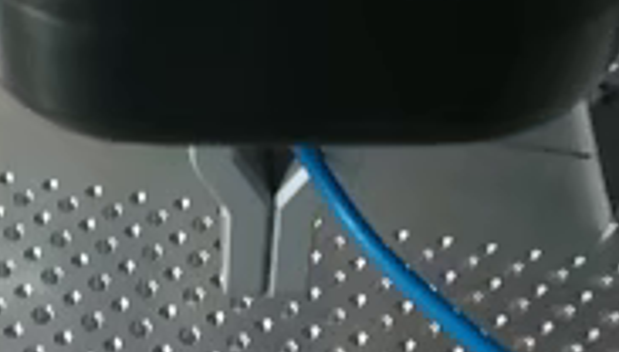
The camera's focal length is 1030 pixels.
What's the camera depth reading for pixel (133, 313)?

41.3 cm.

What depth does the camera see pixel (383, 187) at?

49.0 cm.

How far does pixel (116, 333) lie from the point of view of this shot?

40.5 cm.

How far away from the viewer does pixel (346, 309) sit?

43.6 cm.

